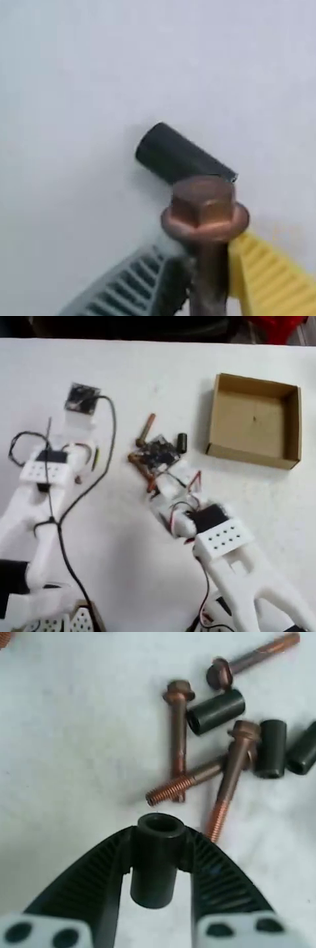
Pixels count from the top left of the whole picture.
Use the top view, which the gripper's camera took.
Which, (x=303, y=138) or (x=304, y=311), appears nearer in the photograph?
(x=304, y=311)

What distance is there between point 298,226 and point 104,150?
0.274 ft

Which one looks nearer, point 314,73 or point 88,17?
point 314,73

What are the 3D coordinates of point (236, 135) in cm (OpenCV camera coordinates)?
(3.1, -0.9, 18.5)

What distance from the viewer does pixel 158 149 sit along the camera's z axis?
0.574 feet

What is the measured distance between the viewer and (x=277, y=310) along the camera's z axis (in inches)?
3.62

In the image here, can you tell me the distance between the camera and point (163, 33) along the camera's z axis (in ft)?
0.66

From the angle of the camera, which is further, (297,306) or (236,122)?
(236,122)

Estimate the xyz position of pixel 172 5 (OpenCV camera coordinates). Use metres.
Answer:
(0.006, -0.066, 0.203)

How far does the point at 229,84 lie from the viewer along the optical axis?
7.46 inches

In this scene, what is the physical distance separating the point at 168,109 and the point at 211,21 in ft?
0.14

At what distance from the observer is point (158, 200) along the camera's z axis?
0.612ft

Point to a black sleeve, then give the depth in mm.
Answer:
(182, 155), 172 mm

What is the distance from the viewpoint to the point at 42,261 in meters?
0.19

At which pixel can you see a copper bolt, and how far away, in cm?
[205,211], 10.7 cm

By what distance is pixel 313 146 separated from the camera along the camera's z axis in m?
0.18

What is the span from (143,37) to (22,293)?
0.375 feet

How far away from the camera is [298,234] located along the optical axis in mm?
171

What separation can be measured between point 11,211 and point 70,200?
0.03 meters
